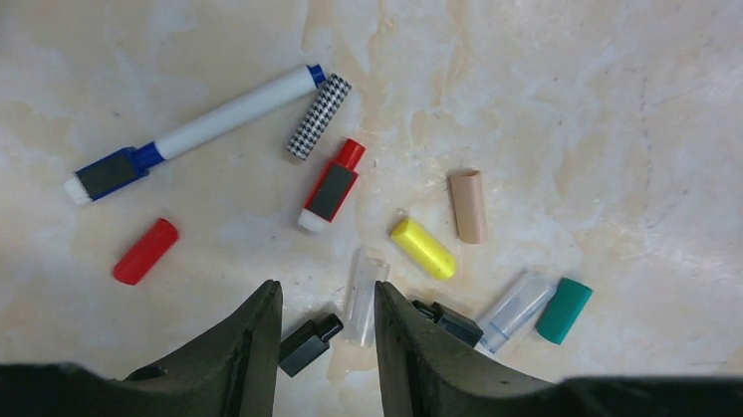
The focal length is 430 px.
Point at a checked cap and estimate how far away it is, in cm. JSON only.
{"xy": [317, 116], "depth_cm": 17.0}
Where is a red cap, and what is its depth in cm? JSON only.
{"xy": [146, 252], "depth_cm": 17.9}
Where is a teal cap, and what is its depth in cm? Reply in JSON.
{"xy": [565, 312], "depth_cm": 20.0}
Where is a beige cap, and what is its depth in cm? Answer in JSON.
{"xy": [468, 206], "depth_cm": 18.2}
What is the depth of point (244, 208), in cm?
18.5
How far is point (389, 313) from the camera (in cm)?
11.3
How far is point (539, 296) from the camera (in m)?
0.198
